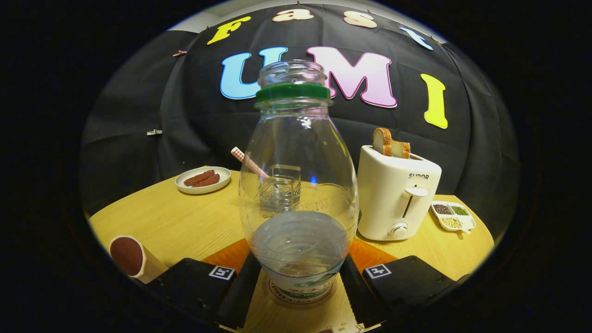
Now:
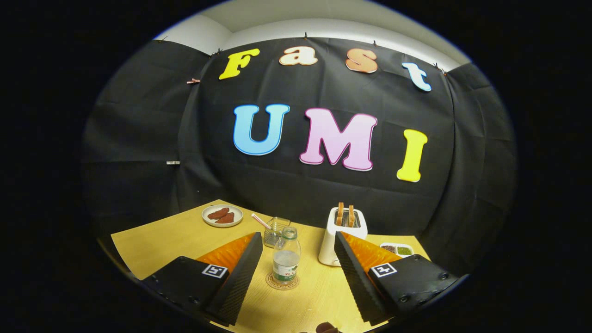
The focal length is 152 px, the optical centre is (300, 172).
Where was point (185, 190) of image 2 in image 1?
[169, 163]
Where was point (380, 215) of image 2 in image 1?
hidden
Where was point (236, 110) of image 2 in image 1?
[224, 61]
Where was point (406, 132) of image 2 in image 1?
[423, 76]
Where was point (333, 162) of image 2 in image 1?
[348, 96]
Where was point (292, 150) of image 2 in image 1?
hidden
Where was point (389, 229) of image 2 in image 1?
hidden
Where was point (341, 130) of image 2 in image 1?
[353, 65]
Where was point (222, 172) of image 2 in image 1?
[208, 131]
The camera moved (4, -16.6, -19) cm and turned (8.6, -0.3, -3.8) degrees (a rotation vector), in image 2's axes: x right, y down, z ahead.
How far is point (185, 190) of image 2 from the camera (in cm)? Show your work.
In image 1: (169, 163)
Lens distortion: too large to triangulate
Estimated depth ≈ 90.4 cm
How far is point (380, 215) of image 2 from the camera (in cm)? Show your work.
In image 1: hidden, so can't triangulate
Estimated depth ≈ 66.8 cm
